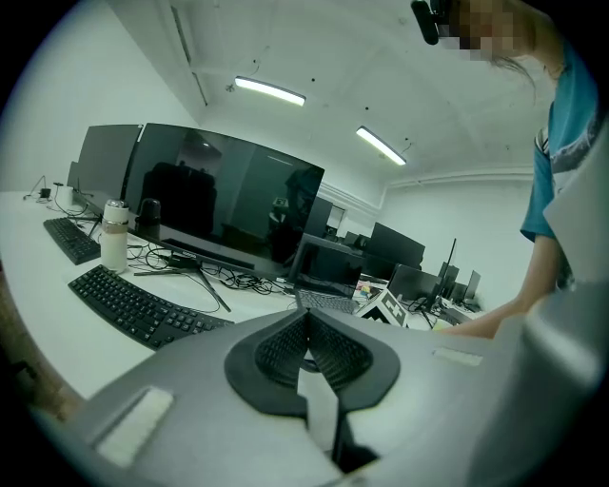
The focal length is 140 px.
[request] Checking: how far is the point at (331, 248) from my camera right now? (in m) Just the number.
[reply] 0.62
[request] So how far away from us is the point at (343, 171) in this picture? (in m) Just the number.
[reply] 3.24
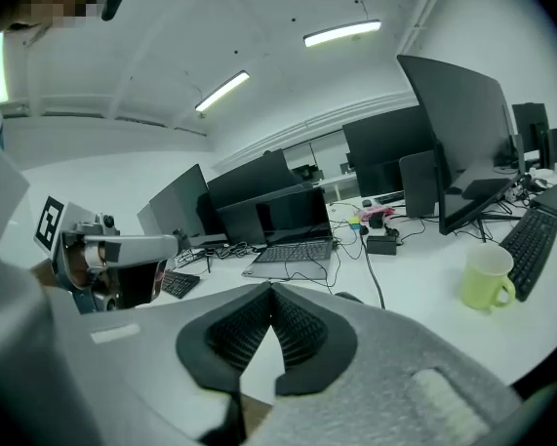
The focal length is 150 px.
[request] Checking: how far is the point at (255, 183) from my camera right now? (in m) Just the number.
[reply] 0.85
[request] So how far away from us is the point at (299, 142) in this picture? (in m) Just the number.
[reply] 3.15
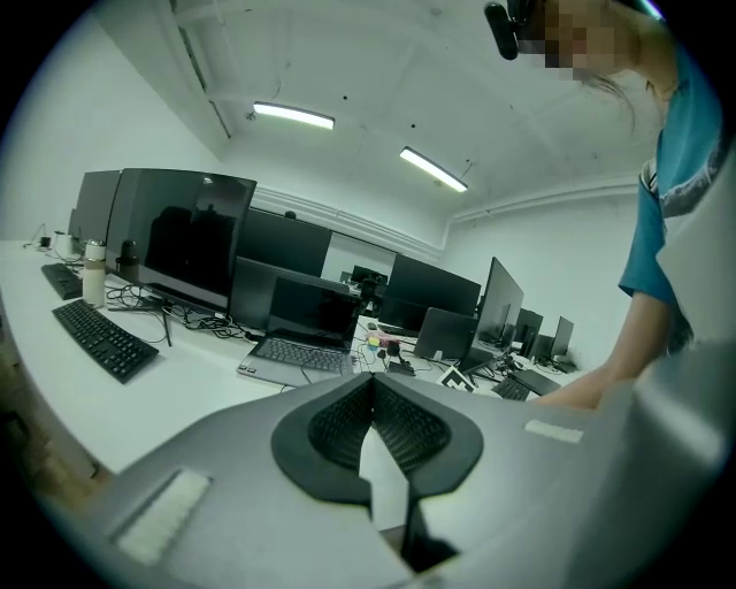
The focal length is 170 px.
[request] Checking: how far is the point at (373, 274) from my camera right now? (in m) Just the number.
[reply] 3.09
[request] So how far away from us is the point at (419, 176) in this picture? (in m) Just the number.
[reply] 2.96
